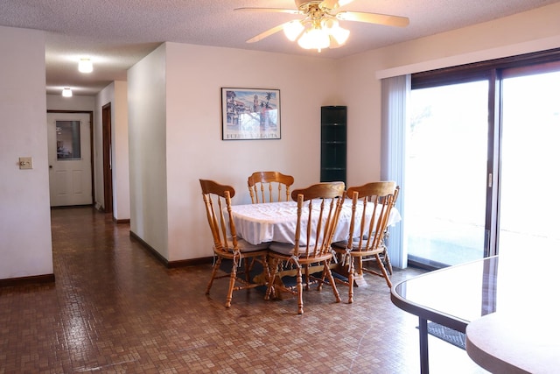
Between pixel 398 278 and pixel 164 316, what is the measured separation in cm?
219

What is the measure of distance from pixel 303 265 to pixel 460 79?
222cm

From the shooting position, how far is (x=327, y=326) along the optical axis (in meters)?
3.30

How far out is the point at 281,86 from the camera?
5367 millimetres

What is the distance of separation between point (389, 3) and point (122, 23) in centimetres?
221

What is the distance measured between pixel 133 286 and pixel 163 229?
95cm

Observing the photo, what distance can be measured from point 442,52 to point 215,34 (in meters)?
2.10

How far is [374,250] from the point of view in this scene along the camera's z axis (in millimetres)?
3932

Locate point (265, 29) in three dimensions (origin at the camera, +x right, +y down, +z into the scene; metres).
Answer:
(-0.13, -1.39, 4.19)

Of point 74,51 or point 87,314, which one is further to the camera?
point 74,51

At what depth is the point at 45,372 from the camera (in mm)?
2631

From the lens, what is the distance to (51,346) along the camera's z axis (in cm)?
297

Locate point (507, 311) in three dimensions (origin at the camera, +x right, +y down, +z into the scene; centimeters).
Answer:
(62, 34, 129)

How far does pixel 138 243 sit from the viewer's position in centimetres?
608

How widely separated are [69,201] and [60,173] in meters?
0.59

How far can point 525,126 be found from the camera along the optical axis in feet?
12.8

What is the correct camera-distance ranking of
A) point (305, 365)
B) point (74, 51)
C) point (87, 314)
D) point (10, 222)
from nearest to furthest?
point (305, 365) < point (87, 314) < point (10, 222) < point (74, 51)

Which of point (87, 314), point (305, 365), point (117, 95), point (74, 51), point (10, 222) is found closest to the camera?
point (305, 365)

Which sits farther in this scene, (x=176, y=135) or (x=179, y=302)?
(x=176, y=135)

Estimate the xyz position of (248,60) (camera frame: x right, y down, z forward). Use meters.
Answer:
(-0.34, -1.37, 5.17)

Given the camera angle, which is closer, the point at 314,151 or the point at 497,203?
the point at 497,203

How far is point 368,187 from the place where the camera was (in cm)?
368

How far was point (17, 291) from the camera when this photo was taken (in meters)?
4.10
